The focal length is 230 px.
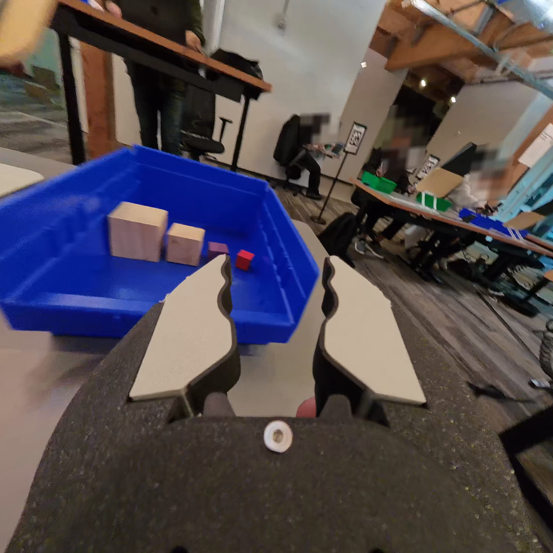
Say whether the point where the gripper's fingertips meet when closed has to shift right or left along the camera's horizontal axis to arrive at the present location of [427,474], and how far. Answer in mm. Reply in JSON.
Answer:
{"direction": "right", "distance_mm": 28}

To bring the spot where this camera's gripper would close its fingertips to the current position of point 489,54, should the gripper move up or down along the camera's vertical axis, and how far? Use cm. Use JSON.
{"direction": "up", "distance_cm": 348.1}

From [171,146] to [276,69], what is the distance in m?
2.71

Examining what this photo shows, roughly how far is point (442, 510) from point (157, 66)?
1.76m

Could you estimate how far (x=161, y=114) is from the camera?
192.4 centimetres

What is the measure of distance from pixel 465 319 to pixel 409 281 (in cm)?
58.3

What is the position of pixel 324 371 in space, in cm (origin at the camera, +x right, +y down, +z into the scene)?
(1.5, 2.9, 7.2)

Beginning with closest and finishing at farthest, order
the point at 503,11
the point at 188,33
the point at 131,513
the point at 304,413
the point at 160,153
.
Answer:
the point at 131,513 → the point at 304,413 → the point at 160,153 → the point at 188,33 → the point at 503,11

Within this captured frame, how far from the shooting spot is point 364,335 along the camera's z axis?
0.08 m

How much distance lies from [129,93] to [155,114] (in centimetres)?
176.7

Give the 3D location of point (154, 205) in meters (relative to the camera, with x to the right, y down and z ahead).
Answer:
(-0.205, -0.120, 0.390)

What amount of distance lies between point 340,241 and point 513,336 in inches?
71.71

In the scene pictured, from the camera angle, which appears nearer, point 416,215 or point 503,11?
point 416,215

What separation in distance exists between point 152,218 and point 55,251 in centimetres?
10.9

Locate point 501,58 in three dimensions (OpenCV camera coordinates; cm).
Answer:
(350.7, -341.3, 362.4)

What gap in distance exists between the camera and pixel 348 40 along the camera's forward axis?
3.50 meters

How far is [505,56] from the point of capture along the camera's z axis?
3.62 meters

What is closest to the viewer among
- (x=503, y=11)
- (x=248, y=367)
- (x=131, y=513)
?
(x=131, y=513)

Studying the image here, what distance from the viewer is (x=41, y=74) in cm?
409.5

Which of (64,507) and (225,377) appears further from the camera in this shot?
(225,377)

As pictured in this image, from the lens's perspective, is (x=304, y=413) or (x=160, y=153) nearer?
(x=304, y=413)

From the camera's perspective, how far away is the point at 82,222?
0.716 ft

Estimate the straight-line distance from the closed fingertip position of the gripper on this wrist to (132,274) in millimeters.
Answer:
209

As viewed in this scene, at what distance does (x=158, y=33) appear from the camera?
1242 millimetres

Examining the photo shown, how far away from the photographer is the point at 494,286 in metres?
2.96

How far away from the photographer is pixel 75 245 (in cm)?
20.8

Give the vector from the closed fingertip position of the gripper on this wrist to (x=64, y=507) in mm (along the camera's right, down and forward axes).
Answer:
(-39, 53, -101)
